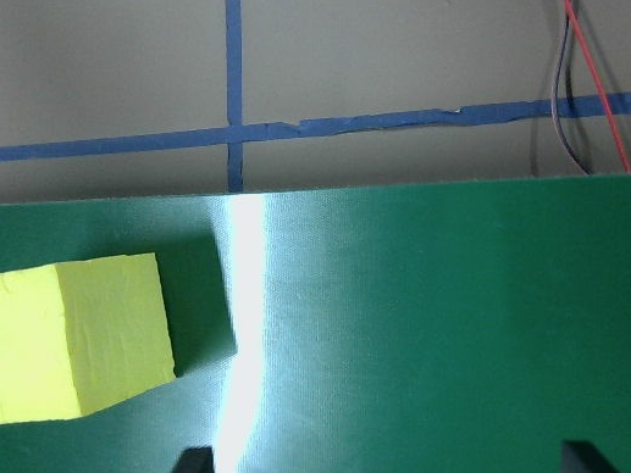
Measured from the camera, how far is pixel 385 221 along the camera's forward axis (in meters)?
0.235

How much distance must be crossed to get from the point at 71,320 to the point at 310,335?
9.8 cm

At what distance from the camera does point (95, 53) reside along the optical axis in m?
0.381

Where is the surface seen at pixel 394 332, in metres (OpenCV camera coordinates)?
(0.033, 0.040, 0.234)

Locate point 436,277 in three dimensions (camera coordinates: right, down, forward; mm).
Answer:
(49, 17, 227)

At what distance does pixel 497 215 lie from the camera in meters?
0.218

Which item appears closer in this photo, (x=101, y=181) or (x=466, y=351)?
(x=466, y=351)

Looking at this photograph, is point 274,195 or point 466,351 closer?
point 466,351

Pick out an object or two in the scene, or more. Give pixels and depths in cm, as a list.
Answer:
- yellow block (65, 354): 22.9 cm

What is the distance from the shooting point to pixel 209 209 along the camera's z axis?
10.52 inches

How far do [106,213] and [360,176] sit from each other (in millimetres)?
133

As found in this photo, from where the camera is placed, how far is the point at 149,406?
10.96 inches

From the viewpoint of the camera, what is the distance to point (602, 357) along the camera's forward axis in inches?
8.03

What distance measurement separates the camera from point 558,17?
0.274 metres

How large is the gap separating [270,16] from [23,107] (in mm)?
194

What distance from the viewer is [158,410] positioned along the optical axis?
276mm

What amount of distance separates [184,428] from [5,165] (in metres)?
0.254

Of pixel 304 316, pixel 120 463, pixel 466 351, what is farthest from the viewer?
pixel 120 463
